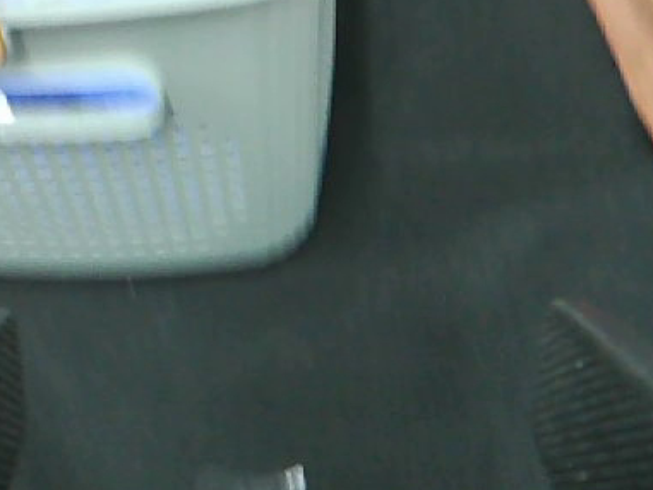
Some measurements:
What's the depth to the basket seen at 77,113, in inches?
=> about 13 in
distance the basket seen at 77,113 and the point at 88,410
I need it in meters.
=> about 0.14 m
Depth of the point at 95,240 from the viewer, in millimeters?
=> about 395 mm
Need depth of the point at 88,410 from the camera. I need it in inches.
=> about 15 in
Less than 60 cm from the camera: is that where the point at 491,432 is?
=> yes
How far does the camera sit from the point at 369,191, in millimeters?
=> about 461 mm
